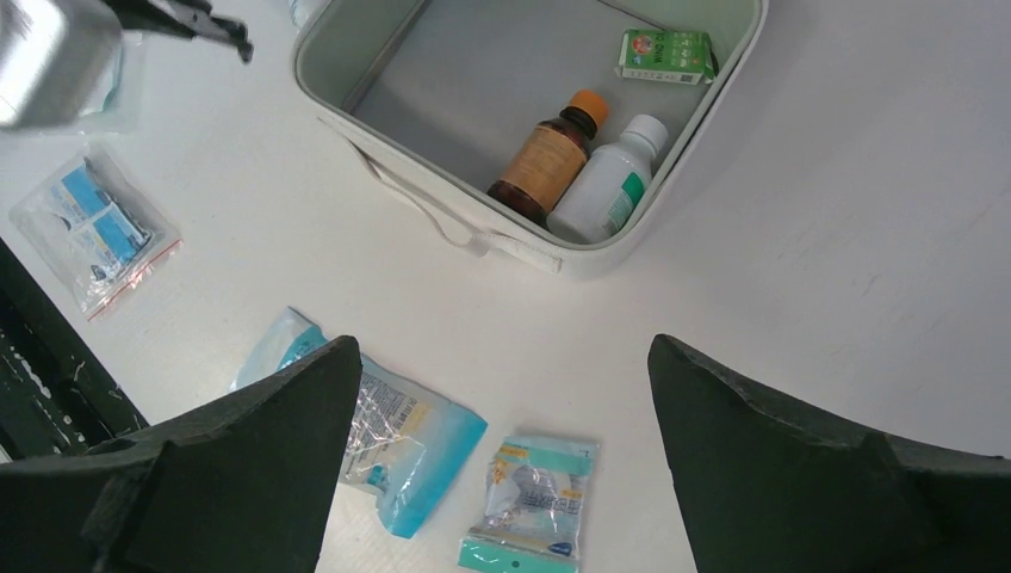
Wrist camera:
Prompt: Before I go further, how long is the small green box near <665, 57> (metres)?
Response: 0.071 metres.

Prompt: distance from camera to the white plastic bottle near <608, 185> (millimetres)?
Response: 333 millimetres.

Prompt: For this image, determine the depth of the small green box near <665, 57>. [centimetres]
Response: 37.1 centimetres.

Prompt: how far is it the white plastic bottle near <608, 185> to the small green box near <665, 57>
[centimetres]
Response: 11.8 centimetres.

